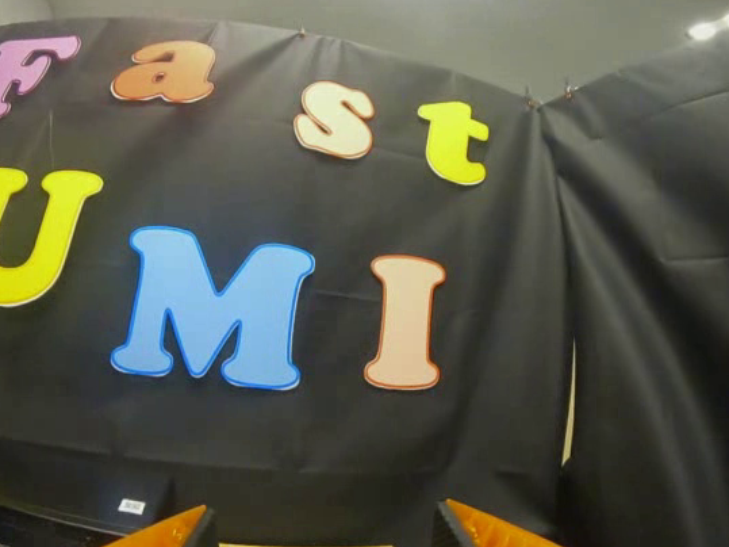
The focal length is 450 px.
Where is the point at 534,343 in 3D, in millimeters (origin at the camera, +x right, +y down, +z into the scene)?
(364, 156, 862)

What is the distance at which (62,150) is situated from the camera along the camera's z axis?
0.681 m

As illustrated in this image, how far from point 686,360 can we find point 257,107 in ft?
3.332

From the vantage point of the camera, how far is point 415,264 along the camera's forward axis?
85.8cm

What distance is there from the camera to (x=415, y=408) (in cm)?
78.4

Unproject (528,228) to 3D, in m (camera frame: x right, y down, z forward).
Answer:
(0.376, -0.126, 0.948)

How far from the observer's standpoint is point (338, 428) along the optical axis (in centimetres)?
72.8

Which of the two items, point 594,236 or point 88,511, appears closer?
point 88,511

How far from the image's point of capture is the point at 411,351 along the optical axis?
80.9 centimetres

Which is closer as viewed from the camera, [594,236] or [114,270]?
[114,270]

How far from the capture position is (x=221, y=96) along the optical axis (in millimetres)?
820

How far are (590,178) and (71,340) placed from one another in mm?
1153

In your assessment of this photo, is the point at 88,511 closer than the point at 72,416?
Yes

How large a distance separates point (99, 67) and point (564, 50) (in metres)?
1.458

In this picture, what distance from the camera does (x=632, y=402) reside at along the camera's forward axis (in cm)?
68.7

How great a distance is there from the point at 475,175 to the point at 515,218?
0.478 feet

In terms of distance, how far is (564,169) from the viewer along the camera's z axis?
0.998 m

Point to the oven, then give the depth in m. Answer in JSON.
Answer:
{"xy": [31, 524], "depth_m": 0.272}
